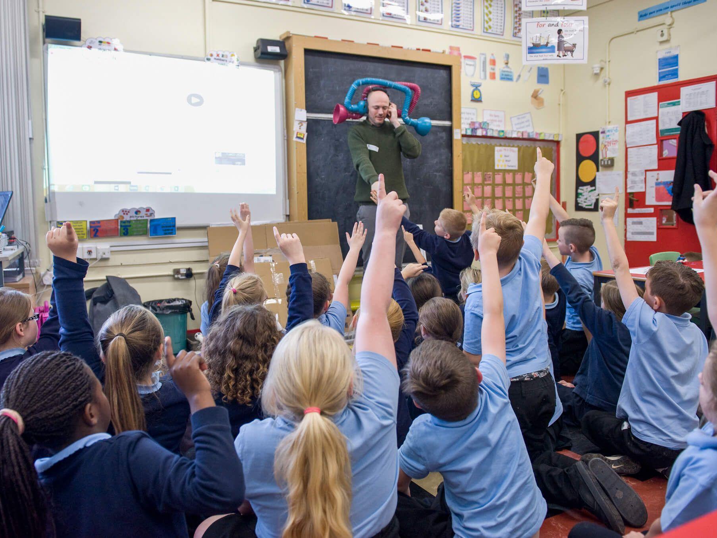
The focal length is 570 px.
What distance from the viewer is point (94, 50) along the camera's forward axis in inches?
157

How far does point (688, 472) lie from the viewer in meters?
1.02

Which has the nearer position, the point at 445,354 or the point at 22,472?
the point at 22,472

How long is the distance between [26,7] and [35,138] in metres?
0.86

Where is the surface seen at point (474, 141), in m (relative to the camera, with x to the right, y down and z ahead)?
(1.20, -1.31, 5.91)

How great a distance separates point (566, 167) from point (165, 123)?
4473mm

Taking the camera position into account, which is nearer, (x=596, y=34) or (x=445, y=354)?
(x=445, y=354)

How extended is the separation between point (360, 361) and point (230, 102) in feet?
12.1

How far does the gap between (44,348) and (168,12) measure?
3.28 m

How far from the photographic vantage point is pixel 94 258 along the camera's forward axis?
4085mm

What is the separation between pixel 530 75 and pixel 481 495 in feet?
18.9

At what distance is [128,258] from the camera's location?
4.21 metres

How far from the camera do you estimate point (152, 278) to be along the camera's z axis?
4.32 m

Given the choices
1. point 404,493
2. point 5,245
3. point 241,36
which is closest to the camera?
point 404,493

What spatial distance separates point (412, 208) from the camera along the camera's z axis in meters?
5.18

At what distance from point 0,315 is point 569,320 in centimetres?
284

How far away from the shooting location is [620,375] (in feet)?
7.83

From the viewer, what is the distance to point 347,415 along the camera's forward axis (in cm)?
116

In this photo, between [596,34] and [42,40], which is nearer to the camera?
[42,40]

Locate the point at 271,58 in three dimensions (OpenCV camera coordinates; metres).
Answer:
(-0.70, -1.68, 4.52)

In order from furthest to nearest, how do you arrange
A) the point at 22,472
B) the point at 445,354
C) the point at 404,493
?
the point at 404,493 > the point at 445,354 > the point at 22,472

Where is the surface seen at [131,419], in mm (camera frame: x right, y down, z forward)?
(-550, 363, 1366)

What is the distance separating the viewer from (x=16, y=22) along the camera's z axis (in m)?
3.74
